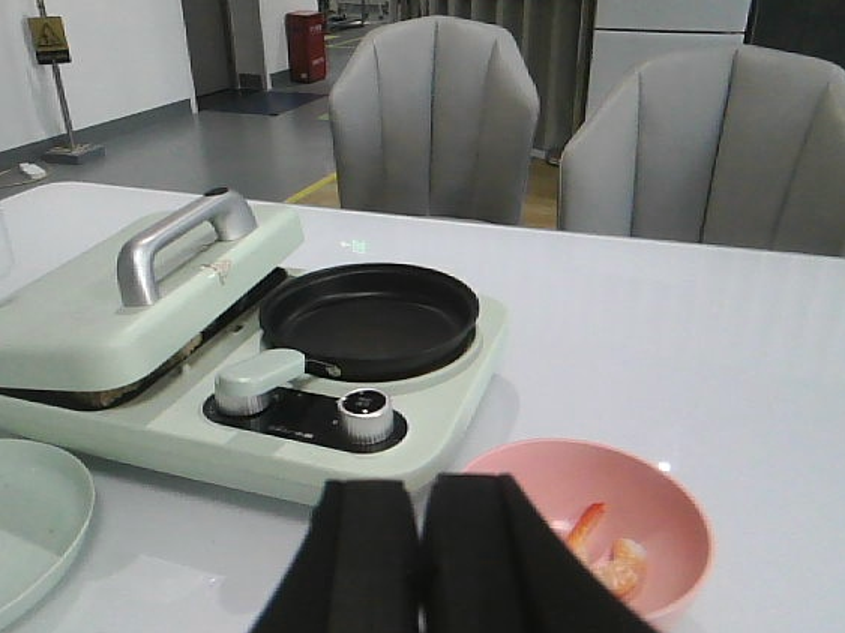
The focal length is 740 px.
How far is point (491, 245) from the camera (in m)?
0.876
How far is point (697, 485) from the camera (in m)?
0.489
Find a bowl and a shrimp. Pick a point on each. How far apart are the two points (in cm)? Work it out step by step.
Bowl: pixel (565, 474), depth ≈ 43.1 cm
Shrimp: pixel (622, 572), depth ≈ 39.7 cm
Offset across the image ≈ 5.1 cm
Depth offset = 43.1 - 39.7 = 3.4 cm
Straight-line distance = √(offset across the image² + depth offset²) = √(5.1² + 3.4²) = 6.1 cm
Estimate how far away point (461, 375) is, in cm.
49.9
